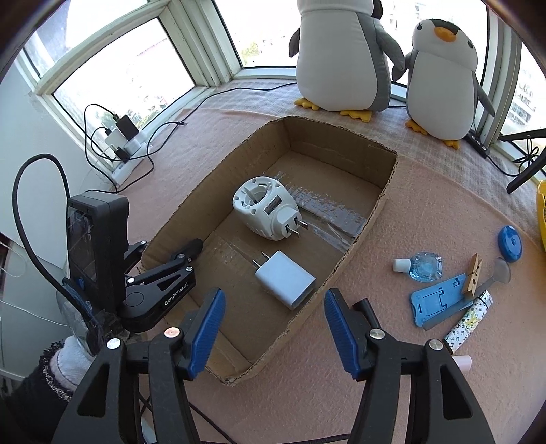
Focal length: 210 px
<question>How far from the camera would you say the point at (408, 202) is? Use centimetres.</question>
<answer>21.6 centimetres</answer>
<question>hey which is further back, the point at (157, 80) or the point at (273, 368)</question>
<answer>the point at (157, 80)</answer>
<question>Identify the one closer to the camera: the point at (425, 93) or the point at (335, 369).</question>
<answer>the point at (335, 369)</answer>
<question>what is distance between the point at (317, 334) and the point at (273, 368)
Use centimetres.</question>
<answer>5.6 centimetres</answer>
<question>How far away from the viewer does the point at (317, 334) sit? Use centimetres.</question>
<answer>18.5 centimetres</answer>
